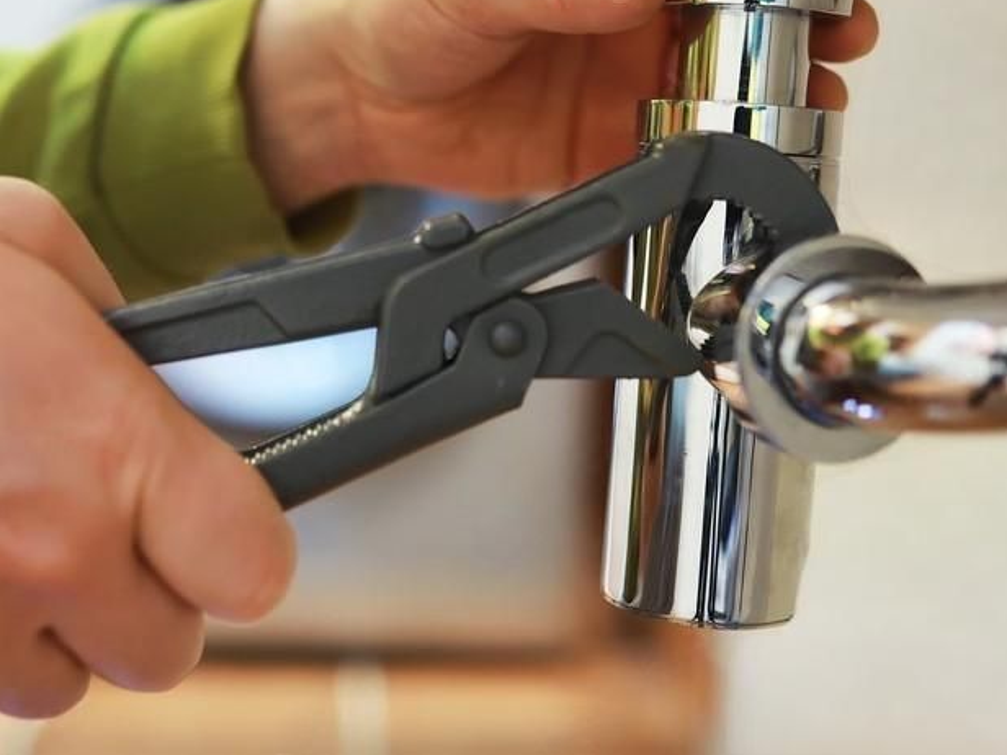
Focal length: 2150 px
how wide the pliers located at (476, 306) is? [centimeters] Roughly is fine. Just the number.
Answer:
5
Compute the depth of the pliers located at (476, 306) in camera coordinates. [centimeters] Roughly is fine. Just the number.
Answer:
51
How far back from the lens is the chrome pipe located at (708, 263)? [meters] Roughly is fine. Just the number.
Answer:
0.53
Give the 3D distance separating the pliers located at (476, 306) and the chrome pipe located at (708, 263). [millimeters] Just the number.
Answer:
62
